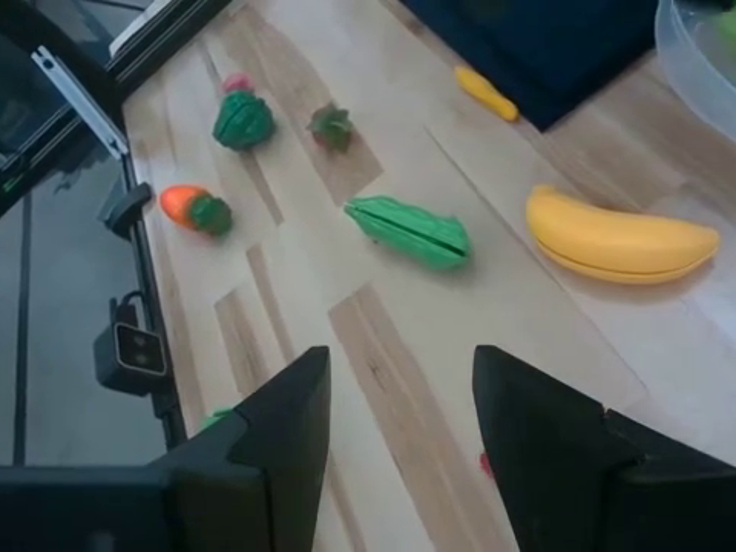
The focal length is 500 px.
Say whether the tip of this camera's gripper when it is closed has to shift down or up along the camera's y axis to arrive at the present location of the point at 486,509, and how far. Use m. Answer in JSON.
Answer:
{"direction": "down", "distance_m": 0.101}

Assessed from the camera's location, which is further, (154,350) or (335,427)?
(154,350)

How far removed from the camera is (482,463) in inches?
10.30

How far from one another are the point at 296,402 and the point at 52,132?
30.40 inches

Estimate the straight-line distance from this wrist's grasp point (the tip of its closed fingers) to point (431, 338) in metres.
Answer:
0.203

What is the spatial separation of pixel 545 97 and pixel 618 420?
1.007 ft

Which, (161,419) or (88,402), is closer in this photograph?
(161,419)

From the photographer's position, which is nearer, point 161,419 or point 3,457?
point 161,419

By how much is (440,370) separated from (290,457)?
238mm

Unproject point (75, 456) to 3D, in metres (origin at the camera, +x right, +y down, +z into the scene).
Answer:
(-0.998, 0.615, 1.665)

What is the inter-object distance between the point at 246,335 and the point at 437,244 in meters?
0.169

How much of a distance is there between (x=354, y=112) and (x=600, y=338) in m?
0.271

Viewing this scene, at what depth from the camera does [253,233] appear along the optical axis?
1.393 ft

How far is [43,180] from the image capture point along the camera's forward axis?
68.5 cm

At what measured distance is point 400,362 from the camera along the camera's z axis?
31.2 cm

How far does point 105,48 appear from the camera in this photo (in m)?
0.686

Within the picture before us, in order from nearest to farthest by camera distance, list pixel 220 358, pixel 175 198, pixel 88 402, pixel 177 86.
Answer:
pixel 220 358 < pixel 175 198 < pixel 177 86 < pixel 88 402

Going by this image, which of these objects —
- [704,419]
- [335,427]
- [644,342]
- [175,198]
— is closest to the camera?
[704,419]

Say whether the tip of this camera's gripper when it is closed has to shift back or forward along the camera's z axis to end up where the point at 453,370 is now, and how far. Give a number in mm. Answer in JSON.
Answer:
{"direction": "forward", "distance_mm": 185}

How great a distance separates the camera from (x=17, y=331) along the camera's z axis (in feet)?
7.269

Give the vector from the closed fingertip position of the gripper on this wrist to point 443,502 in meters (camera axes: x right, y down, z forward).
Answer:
(0.033, 0.102, 0.158)

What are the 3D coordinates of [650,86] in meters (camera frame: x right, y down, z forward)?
(0.173, -0.116, 0.308)

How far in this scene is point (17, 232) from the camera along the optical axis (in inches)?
103.96

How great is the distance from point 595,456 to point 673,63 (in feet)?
0.885

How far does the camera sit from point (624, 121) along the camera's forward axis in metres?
0.307

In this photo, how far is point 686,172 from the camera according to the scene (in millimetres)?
278

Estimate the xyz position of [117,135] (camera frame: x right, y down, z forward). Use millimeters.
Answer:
(-303, -169, 594)
